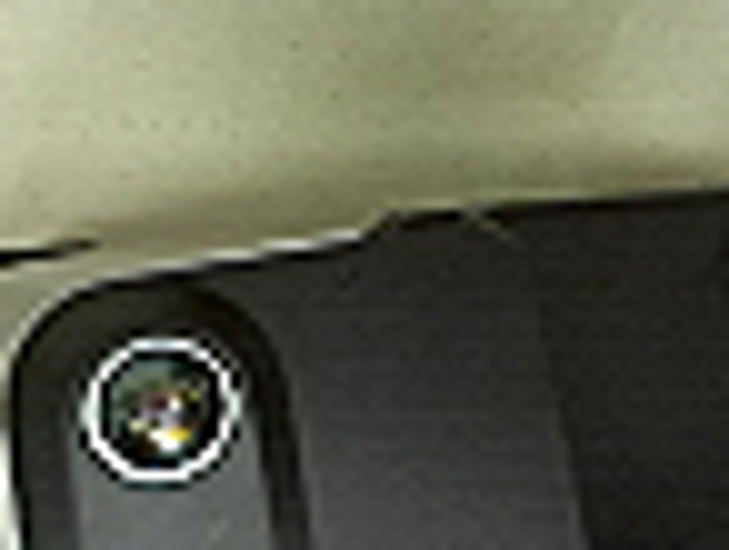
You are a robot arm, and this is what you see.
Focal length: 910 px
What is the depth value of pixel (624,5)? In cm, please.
approx. 80.4 cm
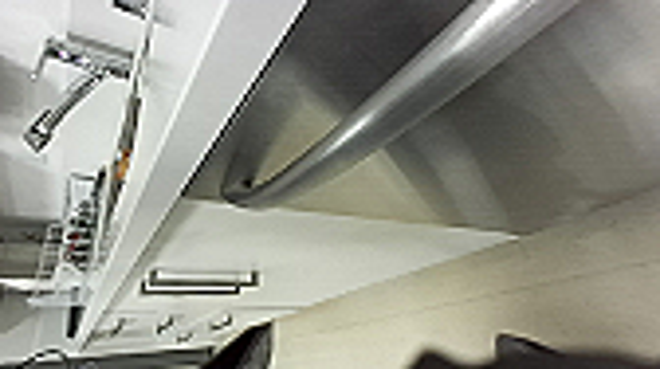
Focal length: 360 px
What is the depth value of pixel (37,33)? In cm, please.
approx. 89.1 cm
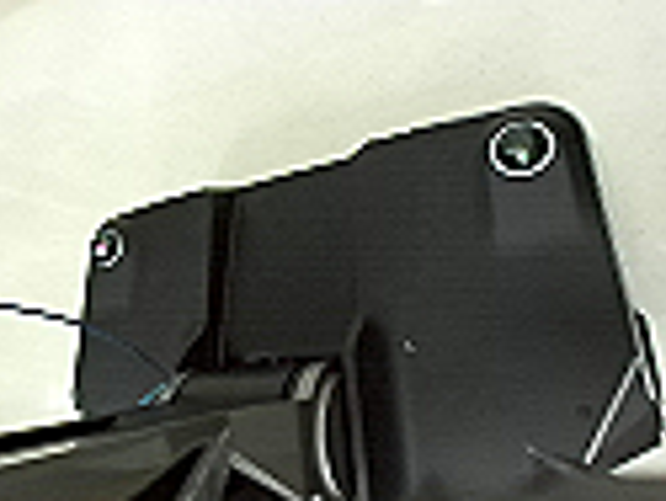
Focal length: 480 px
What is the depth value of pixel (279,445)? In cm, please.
approx. 37.7 cm
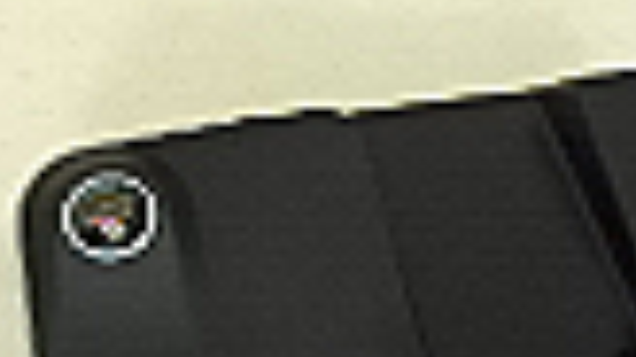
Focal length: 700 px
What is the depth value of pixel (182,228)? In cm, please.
approx. 47.3 cm
